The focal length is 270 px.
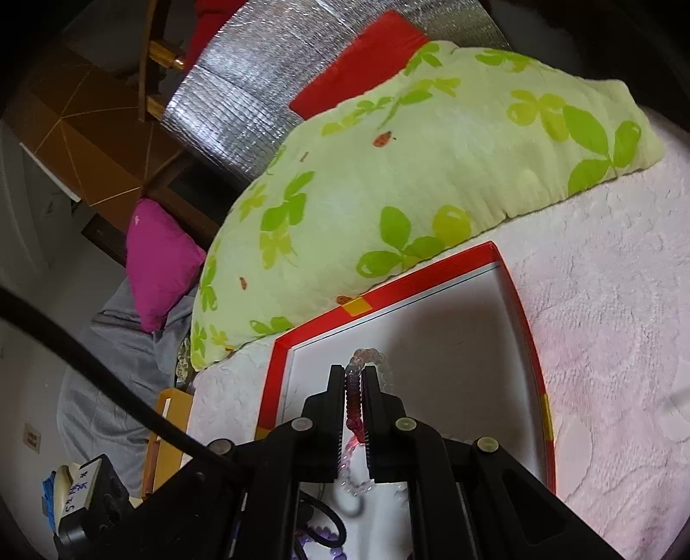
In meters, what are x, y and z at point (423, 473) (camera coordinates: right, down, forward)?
(0.019, 0.044, 0.057)

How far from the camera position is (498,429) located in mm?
131

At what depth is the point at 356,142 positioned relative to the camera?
237 millimetres

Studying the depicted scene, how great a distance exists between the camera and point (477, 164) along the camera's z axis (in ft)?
0.553

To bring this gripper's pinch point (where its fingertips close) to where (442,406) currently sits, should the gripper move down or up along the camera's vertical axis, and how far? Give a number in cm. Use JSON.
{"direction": "down", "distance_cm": 3.4}

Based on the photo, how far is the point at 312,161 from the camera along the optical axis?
30.2 cm

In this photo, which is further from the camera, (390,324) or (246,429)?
(246,429)

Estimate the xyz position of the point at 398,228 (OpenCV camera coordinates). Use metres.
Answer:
(0.042, -0.066, 0.223)

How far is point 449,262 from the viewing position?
0.637 ft

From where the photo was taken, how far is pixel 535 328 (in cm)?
14.8

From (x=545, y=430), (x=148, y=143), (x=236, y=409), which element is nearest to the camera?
(x=545, y=430)

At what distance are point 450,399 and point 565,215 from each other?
18.3cm

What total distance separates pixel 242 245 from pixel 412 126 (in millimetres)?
271

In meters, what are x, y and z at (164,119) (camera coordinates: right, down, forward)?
(-0.663, -0.661, 0.595)

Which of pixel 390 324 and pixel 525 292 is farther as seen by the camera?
pixel 390 324

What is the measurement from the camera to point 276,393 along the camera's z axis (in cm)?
28.9

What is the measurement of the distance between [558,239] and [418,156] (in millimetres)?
134

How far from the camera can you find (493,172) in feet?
0.548

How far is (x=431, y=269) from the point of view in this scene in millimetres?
204

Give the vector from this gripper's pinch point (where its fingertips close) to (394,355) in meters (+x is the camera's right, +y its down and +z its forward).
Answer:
(0.036, 0.006, 0.086)

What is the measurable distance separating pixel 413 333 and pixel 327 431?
0.147 m

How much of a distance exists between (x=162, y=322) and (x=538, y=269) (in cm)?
95.0

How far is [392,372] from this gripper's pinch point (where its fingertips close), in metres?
0.088

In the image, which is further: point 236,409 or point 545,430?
point 236,409

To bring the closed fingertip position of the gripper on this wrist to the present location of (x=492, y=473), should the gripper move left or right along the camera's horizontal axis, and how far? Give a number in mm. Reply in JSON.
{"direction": "right", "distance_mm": 38}

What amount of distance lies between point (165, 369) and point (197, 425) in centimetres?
28.8

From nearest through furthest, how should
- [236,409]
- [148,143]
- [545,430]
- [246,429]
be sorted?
[545,430] < [246,429] < [236,409] < [148,143]
